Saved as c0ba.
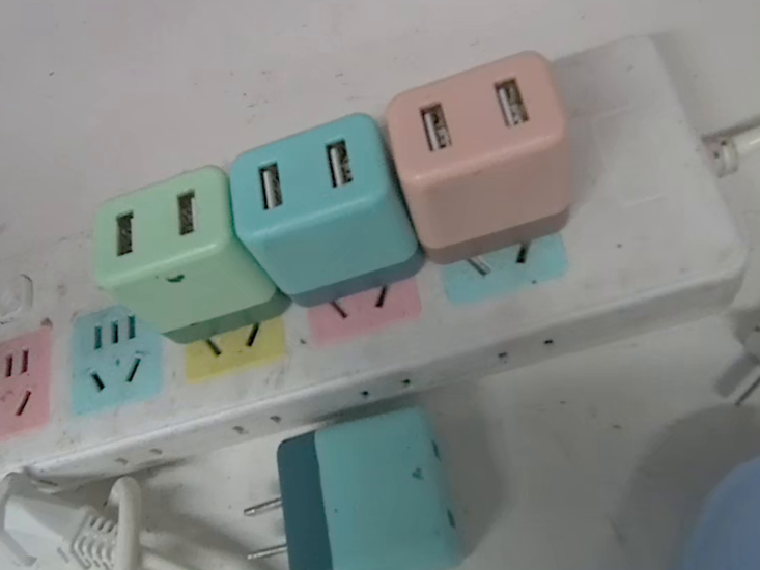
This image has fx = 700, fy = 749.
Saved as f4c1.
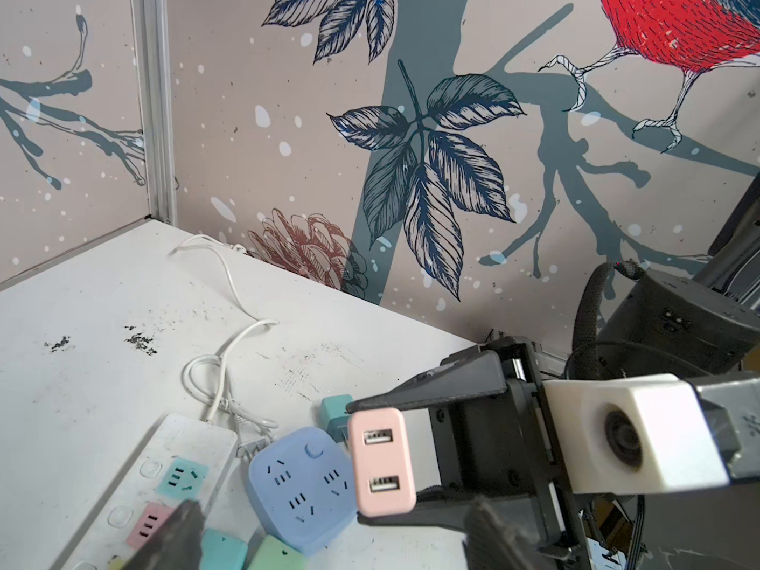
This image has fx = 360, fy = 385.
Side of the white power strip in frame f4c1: left.
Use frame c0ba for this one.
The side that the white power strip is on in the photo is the left.
